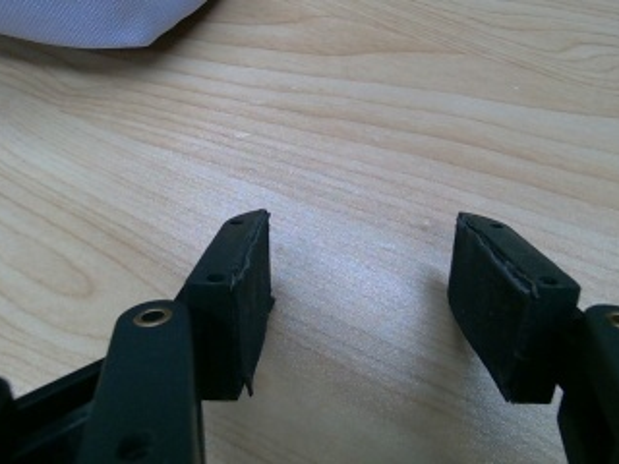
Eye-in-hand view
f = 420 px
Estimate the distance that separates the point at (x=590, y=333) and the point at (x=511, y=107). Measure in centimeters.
10.1 cm.

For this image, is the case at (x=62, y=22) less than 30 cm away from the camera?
Yep.

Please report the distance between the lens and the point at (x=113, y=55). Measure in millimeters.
157 mm.

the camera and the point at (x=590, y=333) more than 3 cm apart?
Yep.

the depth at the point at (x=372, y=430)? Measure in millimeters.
92 mm.

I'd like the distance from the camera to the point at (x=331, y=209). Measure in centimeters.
12.1 cm.

